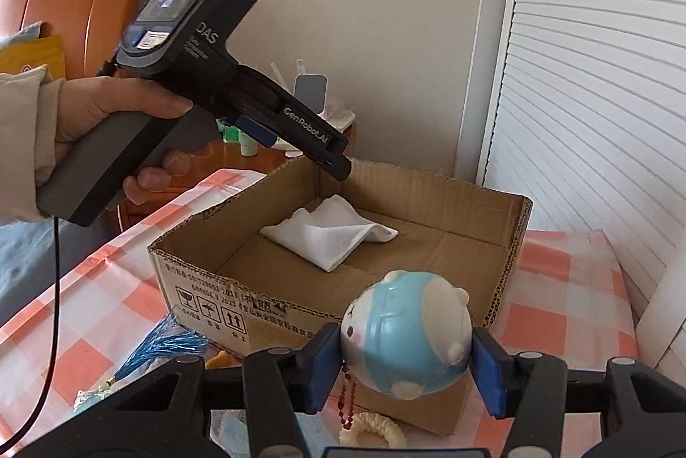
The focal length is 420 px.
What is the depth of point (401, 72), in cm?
98.6
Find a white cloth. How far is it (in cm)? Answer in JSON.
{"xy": [324, 238], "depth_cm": 38.8}
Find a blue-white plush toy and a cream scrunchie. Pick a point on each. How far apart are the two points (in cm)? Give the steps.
Blue-white plush toy: pixel (406, 329), depth ≈ 11.7 cm
Cream scrunchie: pixel (378, 424), depth ≈ 25.4 cm
Difference in the image plane ≈ 9.7 cm
Depth difference = 25.4 − 11.7 = 13.7 cm
Distance = √(difference in the image plane² + depth difference²) = √(9.7² + 13.7²) = 16.8 cm
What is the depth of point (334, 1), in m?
0.88
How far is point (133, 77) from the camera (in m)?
0.16
